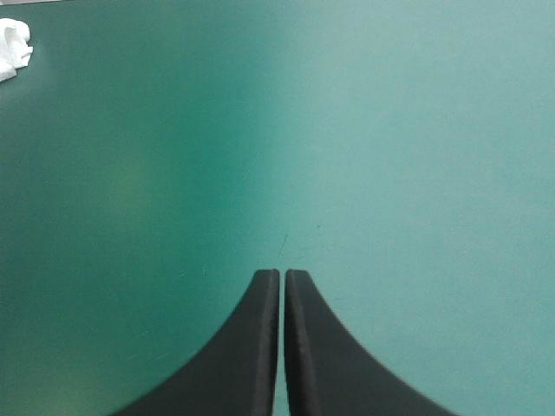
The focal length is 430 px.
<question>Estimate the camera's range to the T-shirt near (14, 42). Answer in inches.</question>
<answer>24.9in.</answer>
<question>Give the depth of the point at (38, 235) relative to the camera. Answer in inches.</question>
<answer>19.3in.</answer>
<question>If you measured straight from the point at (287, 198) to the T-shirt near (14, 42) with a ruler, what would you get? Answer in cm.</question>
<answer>48.6cm.</answer>
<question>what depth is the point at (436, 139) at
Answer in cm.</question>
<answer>47.1cm.</answer>
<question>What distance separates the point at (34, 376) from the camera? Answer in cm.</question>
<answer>41.2cm.</answer>
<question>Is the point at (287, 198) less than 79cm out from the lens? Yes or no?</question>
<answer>Yes.</answer>
